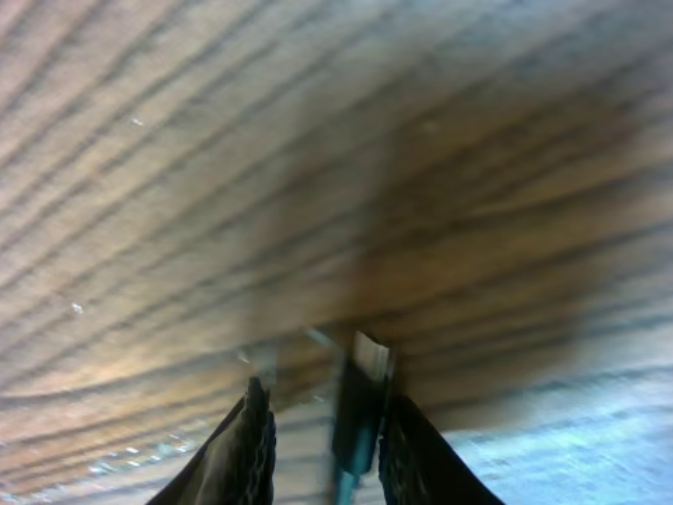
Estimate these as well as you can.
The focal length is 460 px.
Point <289, 328> appears at a camera distance of 0.099 m.
The 3D distance between point <289, 328> and point <358, 455> comes to 0.031 m.
The camera's distance to point <300, 84> comes out to 0.083 m.
The estimated distance from point <300, 84> to point <250, 173> is 0.020 m.
Point <250, 173> is at a depth of 0.090 m.
The camera's distance to point <340, 135> comes out to 0.083 m.
Measured from the camera, point <265, 310> is 0.099 m away.
